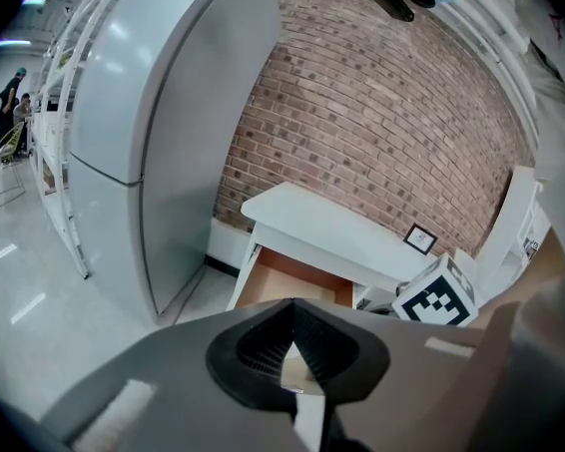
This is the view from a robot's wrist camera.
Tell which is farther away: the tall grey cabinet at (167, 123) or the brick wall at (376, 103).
the brick wall
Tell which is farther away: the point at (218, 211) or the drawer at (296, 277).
the point at (218, 211)
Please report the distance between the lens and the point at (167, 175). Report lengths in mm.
398 millimetres
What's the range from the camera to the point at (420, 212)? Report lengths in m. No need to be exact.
0.76 metres
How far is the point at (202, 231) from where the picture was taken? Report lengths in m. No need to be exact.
0.83 metres
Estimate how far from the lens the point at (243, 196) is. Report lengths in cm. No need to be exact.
88 centimetres
